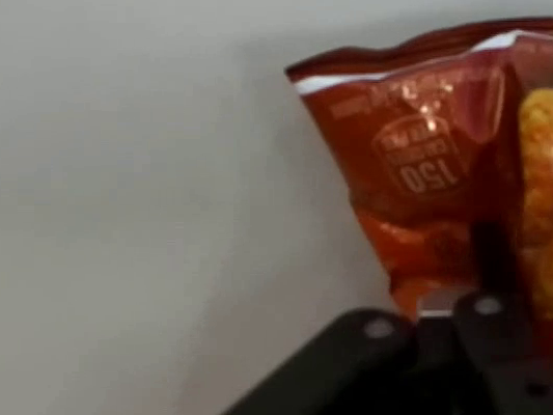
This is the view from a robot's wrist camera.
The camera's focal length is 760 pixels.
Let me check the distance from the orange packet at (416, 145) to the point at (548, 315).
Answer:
Roughly 4.0 cm in a straight line.
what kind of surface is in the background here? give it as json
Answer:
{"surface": "plain, smooth, light grey or off-white"}
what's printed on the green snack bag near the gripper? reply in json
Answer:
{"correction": "the bag isn't green, it's reddish-orange", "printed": "a calorie label reading 150"}
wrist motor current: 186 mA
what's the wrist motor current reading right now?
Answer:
186 mA
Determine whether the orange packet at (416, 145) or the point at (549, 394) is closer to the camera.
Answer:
The point at (549, 394), it seems.
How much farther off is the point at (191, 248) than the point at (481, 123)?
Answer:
Around 6.7 cm deeper.
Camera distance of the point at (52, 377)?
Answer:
I'd estimate 23.0 cm.
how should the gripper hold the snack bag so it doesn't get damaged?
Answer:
gently, without crushing it
